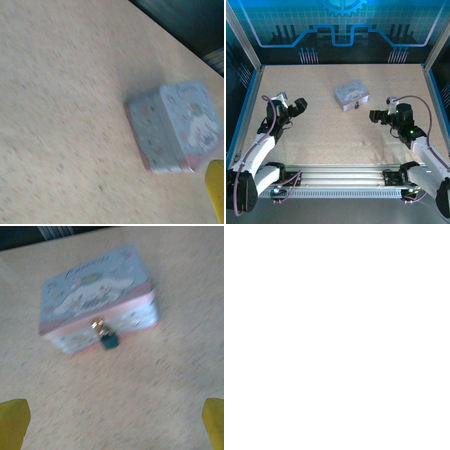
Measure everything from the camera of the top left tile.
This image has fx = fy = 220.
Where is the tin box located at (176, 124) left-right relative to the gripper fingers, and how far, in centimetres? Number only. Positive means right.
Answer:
+11.1
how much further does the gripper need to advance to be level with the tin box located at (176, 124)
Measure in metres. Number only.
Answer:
0.189
